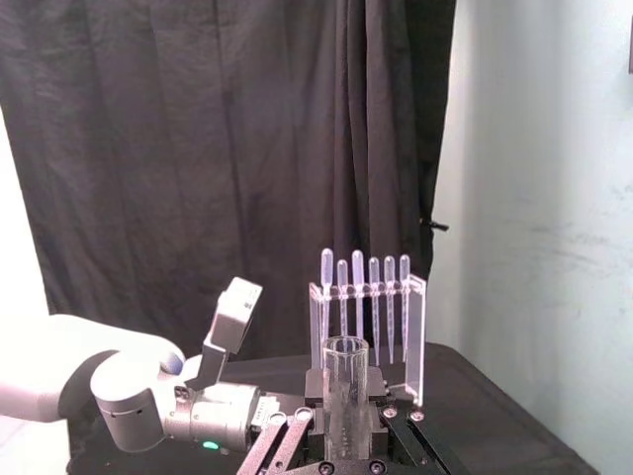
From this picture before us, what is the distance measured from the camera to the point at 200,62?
3.667 ft

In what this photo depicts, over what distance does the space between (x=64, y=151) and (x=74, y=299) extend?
472mm

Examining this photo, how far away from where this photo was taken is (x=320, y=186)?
1.098 metres

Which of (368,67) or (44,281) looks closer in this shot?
(368,67)

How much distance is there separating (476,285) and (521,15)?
718mm

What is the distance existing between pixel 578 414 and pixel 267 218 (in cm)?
91.2

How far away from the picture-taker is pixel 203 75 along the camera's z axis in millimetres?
1124

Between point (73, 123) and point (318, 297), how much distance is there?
106.3 centimetres

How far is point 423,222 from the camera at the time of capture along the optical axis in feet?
3.817

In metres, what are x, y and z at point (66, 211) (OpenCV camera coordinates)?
(-0.788, -0.093, 1.207)

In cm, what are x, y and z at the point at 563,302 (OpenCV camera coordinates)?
(52.9, 13.2, 83.2)

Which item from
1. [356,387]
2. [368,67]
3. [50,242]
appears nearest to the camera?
[356,387]

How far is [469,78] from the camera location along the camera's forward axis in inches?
44.63

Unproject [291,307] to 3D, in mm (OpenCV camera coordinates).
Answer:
(-86, 213, 1250)

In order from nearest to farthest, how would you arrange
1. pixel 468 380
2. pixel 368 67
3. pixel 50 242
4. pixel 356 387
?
pixel 356 387 < pixel 468 380 < pixel 368 67 < pixel 50 242

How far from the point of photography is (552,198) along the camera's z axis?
2.782ft

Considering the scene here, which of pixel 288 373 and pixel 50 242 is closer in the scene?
pixel 288 373

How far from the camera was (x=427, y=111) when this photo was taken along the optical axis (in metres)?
1.071

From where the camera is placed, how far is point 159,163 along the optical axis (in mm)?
1175

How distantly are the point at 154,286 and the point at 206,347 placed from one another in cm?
105.1

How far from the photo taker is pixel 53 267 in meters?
1.247

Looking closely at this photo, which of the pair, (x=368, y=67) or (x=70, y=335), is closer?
(x=70, y=335)

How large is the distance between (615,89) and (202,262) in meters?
1.099
